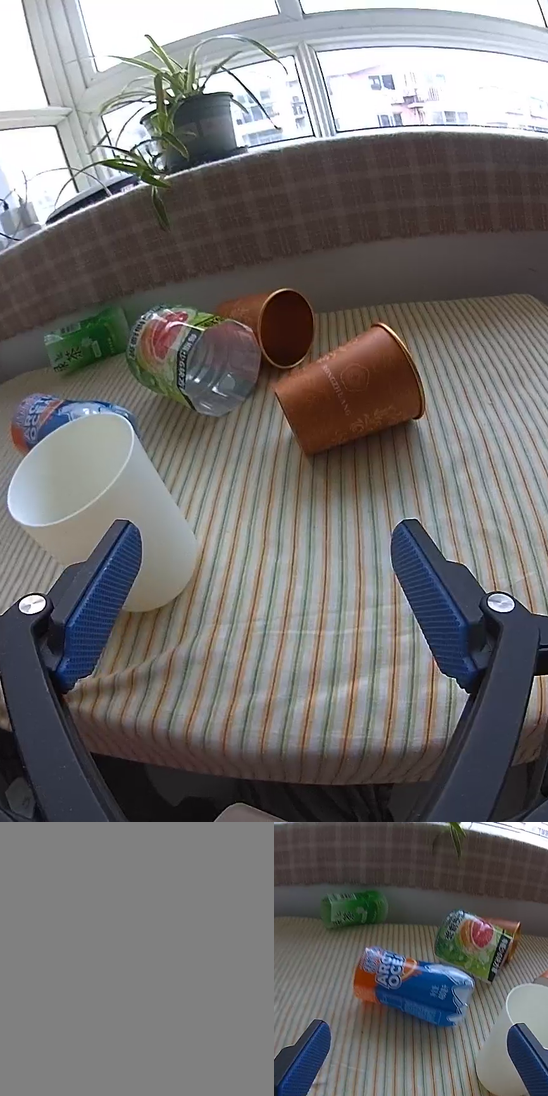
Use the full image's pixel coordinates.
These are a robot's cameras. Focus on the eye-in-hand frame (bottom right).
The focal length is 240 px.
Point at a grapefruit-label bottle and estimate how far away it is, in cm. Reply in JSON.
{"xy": [474, 944], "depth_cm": 30.3}
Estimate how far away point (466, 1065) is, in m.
0.227
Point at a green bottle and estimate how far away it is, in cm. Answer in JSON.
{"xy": [354, 907], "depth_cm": 39.8}
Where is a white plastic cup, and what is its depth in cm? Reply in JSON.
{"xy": [499, 1057], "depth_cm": 17.8}
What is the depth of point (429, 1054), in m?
0.235
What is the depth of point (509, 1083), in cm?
18.0
